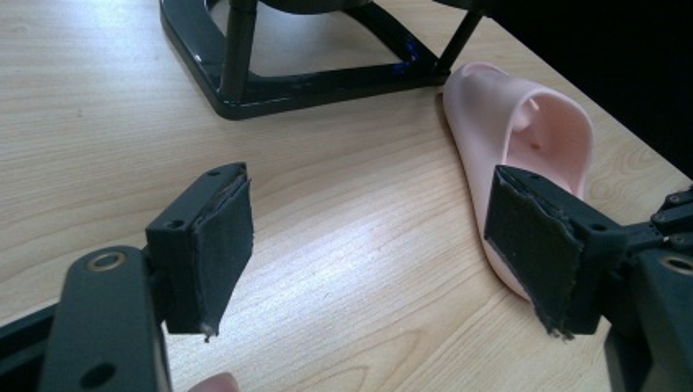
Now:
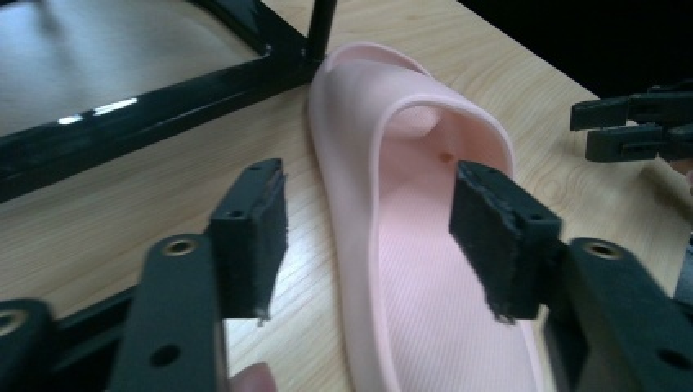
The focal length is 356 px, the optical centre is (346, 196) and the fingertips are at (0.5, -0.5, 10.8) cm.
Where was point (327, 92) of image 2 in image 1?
[465, 87]
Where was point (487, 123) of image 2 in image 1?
[580, 116]
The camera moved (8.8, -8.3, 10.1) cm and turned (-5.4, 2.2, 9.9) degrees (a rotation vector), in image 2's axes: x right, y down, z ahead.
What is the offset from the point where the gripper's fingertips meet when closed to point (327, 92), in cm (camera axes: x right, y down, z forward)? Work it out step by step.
Same point in image 1: (465, 87)
Lens distortion: small
Without the rotation = (465, 87) rotated by (5.4, -2.2, -9.9) degrees = (430, 32)
Disparity in x = 430 - 327 = 103 px
Pixels from centre = 430 - 346 = 84 px
Depth = (focal length * move right - pixels from centre * move ahead) / disparity = (356 * 8.8 - 84 * 10.1) / 103 = (3132.8 - 848.4) / 103 = 2284.4 / 103 = 22.2 cm
Right of the camera = (x - centre x) * depth / focal length = (327 - 346) * 22.2 / 356 = -1.2 cm
Down from the camera = (y - centre y) * depth / focal length = (92 - 196) * 22.2 / 356 = -6.5 cm
From the fingertips = (right, down, depth) - fingertips = (-1.2, -6.5, 22.2) - (0.5, -0.5, 10.8) = (-1.7, -6.0, 11.4) cm
Between the fingers? no
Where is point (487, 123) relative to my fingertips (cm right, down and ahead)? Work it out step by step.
Same point in image 1: (580, 116)
Lens distortion: small
Without the rotation = (580, 116) rotated by (5.4, -2.2, -9.9) degrees = (548, 44)
Disparity in y = 44 - 123 = -79 px
Pixels from centre = 44 - 196 = -152 px
Depth = (focal length * move down - pixels from centre * move ahead) / disparity = (356 * (-8.3) - (-152) * 10.1) / (-79) = (-2954.8 - (-1535.2)) / (-79) = -1419.6 / (-79) = 18.0 cm
Right of the camera = (x - centre x) * depth / focal length = (487 - 346) * 18.0 / 356 = 7.1 cm
Down from the camera = (y - centre y) * depth / focal length = (123 - 196) * 18.0 / 356 = -3.7 cm
From the fingertips = (right, down, depth) - fingertips = (7.1, -3.7, 18.0) - (0.5, -0.5, 10.8) = (6.6, -3.2, 7.2) cm
Between the fingers? no
